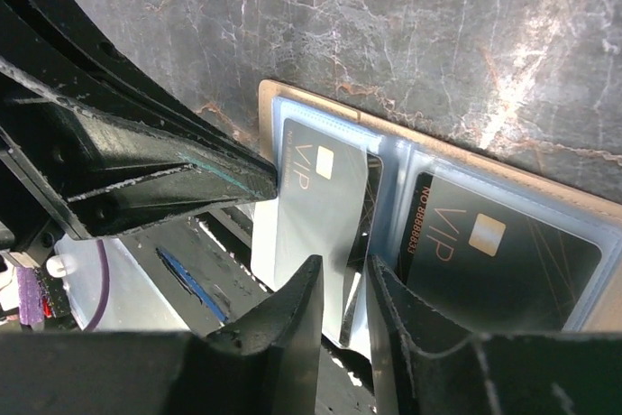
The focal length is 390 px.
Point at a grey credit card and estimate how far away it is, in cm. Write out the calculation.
Position in the image: (494, 266)
Opposite edges: (404, 231), (574, 304)
Span in the image = √((574 − 404)² + (304 − 231)²) = 185 px
Real span ≈ 5.3 cm
Depth = focal length × real span ÷ span in the image = 390 × 5.3 ÷ 185 = 11.2 cm
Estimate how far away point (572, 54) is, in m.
0.092
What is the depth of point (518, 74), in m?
0.101
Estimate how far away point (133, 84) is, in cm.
14.6
